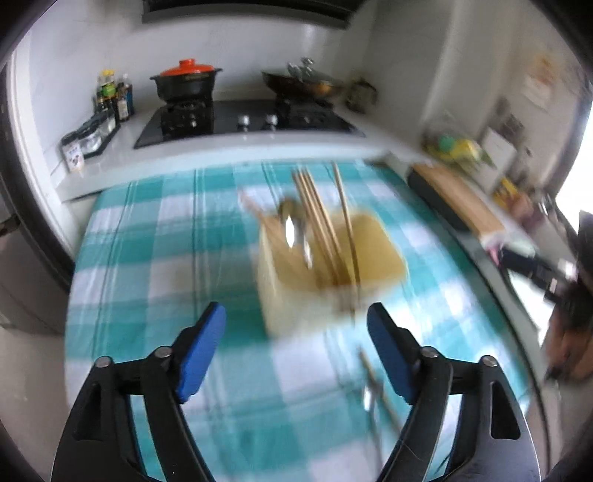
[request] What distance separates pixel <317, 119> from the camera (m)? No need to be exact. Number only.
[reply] 0.75
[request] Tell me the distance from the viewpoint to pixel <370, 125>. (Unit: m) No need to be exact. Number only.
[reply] 0.86
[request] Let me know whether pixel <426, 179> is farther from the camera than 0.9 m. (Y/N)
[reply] N
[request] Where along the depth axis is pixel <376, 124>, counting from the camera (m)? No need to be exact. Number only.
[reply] 0.91
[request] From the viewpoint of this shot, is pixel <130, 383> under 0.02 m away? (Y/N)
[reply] N
